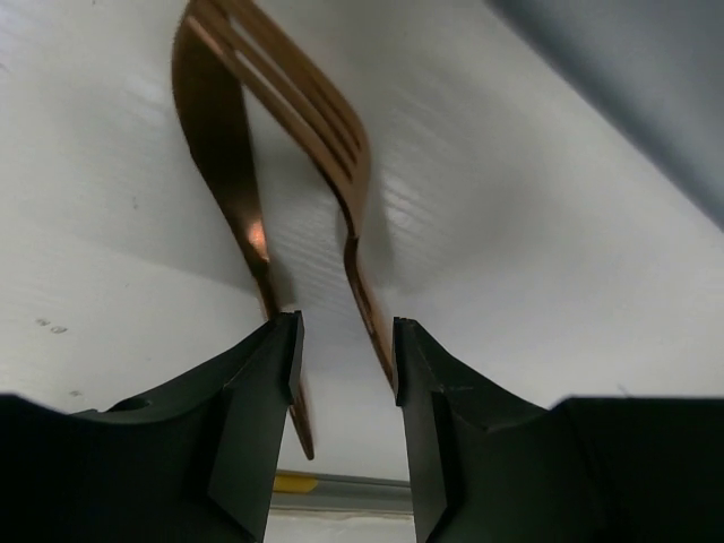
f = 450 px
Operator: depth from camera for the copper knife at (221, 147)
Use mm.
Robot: Depth: 109 millimetres.
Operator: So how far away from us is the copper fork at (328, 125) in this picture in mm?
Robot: The copper fork at (328, 125) sits about 109 millimetres away.
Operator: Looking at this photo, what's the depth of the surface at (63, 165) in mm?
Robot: Close to 106 millimetres.
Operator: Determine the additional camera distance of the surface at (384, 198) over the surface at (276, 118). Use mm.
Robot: Something like 26 millimetres.
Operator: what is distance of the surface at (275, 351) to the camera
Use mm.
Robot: Looks like 121 millimetres.
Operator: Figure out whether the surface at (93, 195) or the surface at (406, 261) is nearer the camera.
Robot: I'd say the surface at (93, 195).
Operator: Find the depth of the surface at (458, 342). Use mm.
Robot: Approximately 188 millimetres.
